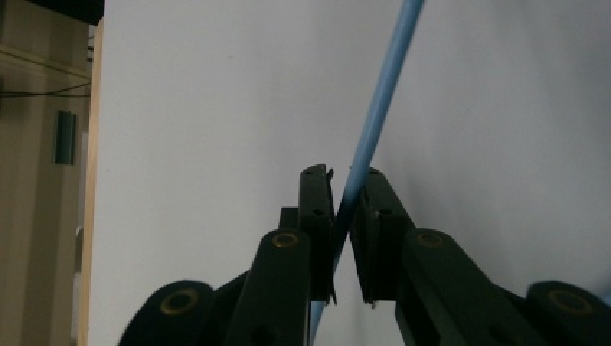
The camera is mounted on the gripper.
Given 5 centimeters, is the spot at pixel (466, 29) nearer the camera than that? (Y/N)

N

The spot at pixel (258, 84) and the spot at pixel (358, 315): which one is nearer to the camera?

the spot at pixel (358, 315)

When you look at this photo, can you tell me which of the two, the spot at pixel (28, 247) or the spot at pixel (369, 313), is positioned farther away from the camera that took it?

the spot at pixel (28, 247)

